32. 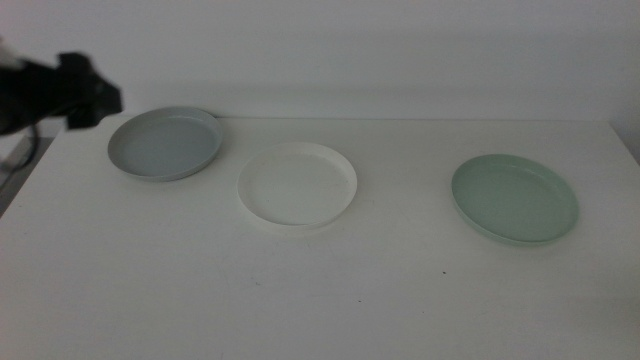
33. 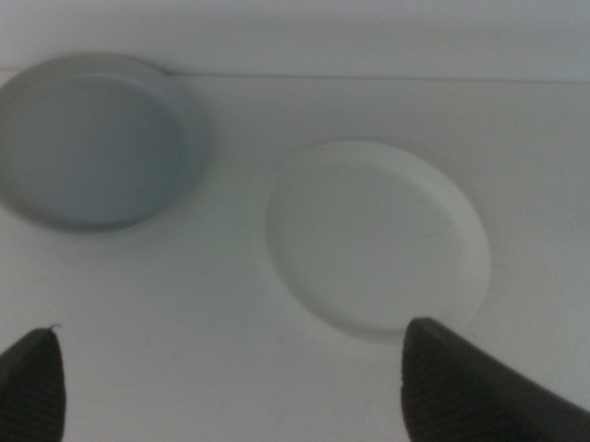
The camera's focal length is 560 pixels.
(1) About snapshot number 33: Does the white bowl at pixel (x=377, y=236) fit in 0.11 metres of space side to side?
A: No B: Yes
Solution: A
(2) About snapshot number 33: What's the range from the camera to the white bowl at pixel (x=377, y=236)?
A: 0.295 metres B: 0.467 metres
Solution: B
